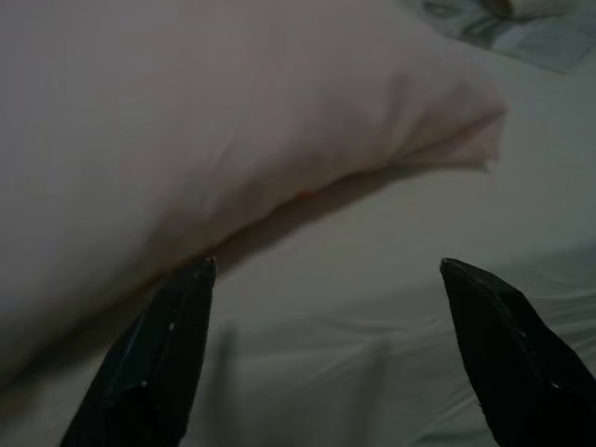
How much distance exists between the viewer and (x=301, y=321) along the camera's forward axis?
0.710 ft

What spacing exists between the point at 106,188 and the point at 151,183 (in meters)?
0.015

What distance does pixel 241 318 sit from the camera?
210 millimetres

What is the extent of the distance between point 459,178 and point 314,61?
143 mm

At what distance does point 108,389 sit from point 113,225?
8.4cm

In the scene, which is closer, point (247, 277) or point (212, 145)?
point (212, 145)

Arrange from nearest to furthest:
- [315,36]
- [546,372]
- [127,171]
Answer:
[546,372]
[127,171]
[315,36]

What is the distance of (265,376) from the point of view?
211mm

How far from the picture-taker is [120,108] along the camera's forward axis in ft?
0.461

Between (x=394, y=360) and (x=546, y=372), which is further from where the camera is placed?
(x=394, y=360)

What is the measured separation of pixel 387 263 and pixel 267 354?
0.089 m

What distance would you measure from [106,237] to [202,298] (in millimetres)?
61

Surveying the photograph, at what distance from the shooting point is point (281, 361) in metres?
0.214

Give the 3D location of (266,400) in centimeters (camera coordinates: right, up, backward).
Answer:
(-1.8, -10.3, -21.2)

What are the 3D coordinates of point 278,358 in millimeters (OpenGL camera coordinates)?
(-11, -80, -214)

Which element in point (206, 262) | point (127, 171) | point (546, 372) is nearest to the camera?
point (546, 372)

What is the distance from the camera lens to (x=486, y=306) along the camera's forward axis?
0.086 metres

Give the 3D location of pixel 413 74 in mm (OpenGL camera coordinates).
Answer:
(67, 84, -220)

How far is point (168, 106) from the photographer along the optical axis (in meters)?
0.148

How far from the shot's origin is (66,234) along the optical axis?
0.130 m

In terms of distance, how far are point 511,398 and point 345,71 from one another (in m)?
0.161

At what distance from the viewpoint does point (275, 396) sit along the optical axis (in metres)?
0.213

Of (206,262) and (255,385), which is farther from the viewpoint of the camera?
(255,385)
